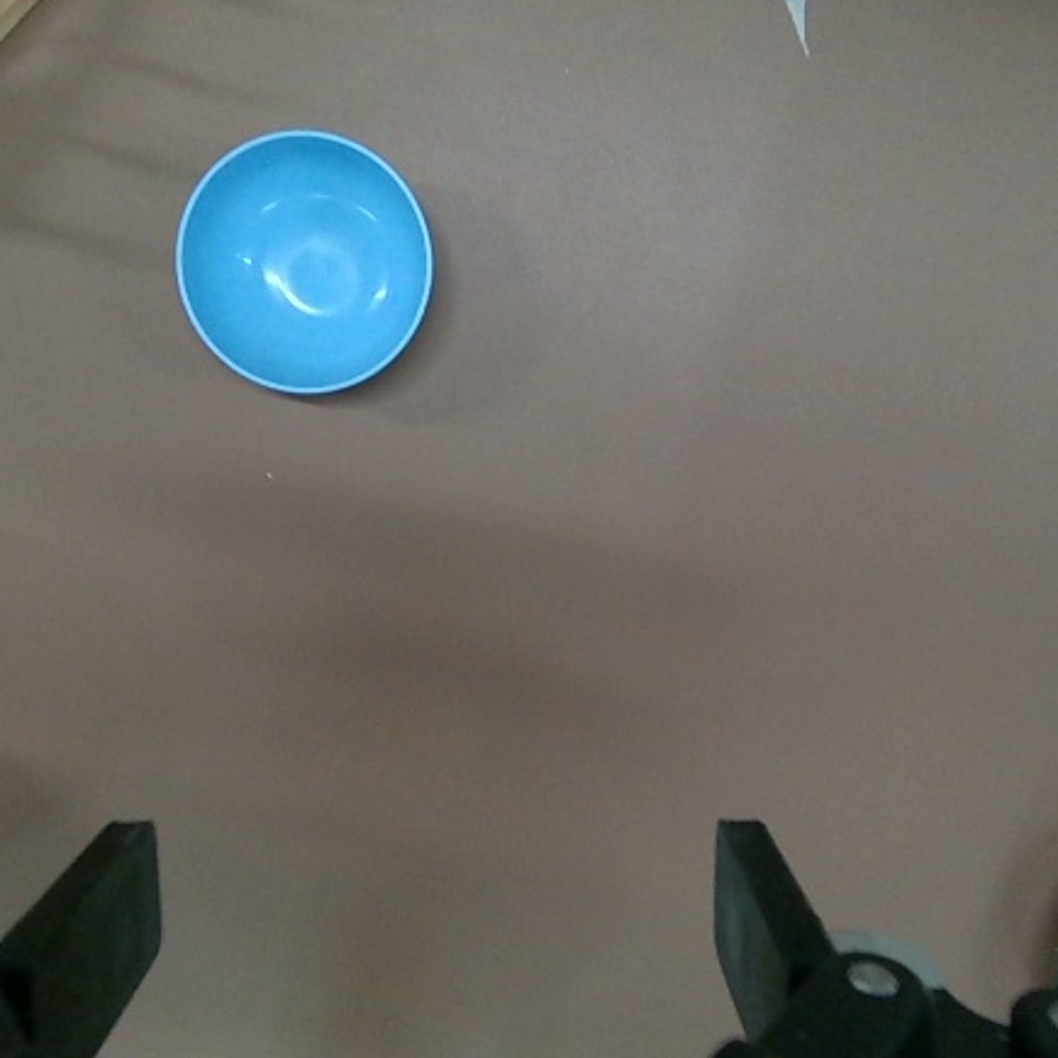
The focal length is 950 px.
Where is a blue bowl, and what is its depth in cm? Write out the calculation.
Pixel: (305, 252)
Edges: (304, 132), (304, 393)
Size in pixels = 393 - 132 = 261 px
Actual size ≈ 13.6 cm
Distance = focal length * actual size / size in pixels = 950 * 13.6 / 261 = 49.5 cm
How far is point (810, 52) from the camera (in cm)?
51.8
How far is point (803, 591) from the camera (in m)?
0.565
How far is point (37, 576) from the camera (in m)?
0.573
